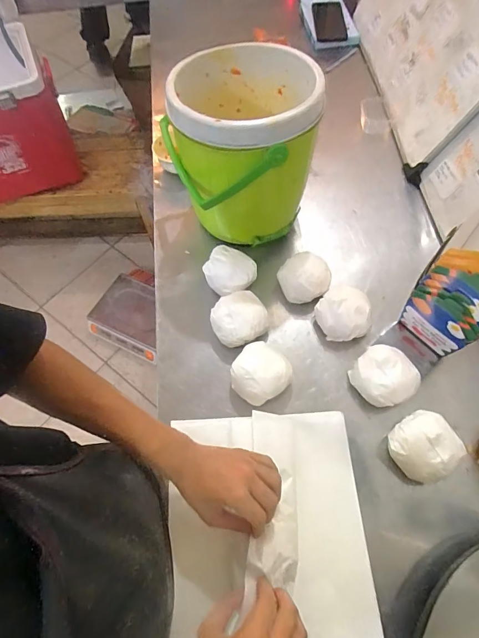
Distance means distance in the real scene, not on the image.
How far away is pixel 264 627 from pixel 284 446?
204mm

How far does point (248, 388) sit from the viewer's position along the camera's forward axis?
1.726 ft

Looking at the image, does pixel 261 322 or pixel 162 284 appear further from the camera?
pixel 162 284

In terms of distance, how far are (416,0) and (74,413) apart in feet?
3.39

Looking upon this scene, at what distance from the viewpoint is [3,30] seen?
0.98 meters

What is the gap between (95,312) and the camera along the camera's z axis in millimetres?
1489

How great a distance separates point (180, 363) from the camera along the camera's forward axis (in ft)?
1.96

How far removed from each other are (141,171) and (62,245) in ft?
2.37

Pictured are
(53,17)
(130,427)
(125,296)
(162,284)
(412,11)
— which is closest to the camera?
(130,427)

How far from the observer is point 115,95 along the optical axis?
1.75 m

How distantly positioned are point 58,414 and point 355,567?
0.40 meters

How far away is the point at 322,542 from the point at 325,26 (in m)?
1.29

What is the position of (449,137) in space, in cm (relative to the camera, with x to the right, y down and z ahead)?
(37.8, -32.6, 68.5)

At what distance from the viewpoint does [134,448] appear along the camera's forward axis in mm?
438

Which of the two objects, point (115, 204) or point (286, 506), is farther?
point (115, 204)

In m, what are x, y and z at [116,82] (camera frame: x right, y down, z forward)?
(-0.616, -1.183, 1.905)

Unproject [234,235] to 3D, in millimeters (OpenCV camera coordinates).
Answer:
(-8, -148, 671)

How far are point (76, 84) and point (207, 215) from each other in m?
2.24

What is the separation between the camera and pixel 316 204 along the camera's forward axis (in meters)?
0.76

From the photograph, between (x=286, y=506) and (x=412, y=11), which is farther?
(x=412, y=11)

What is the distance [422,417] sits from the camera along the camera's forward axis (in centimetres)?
50.7

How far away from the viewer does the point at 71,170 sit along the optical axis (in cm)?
128.6

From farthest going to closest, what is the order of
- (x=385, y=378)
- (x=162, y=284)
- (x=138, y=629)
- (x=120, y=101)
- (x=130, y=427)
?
(x=120, y=101) → (x=162, y=284) → (x=385, y=378) → (x=130, y=427) → (x=138, y=629)
